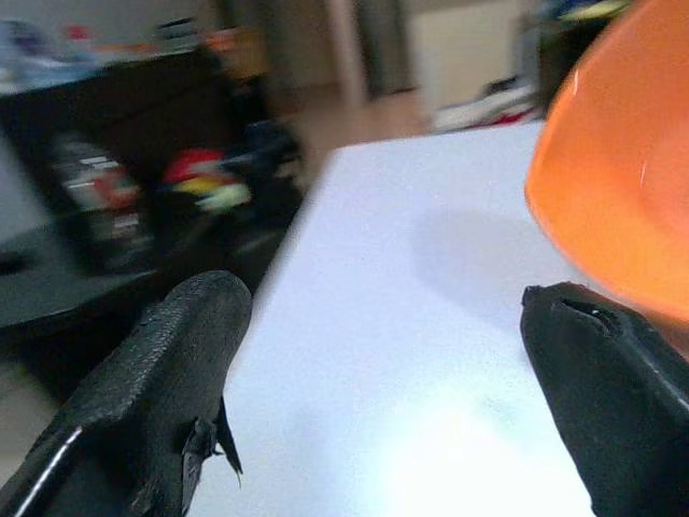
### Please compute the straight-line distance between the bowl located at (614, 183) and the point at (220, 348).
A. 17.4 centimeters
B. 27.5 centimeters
B

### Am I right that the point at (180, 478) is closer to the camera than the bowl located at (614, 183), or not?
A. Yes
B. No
A

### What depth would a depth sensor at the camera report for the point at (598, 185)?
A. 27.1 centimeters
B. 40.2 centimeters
A

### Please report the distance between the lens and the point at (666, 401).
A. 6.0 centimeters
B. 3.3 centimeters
A

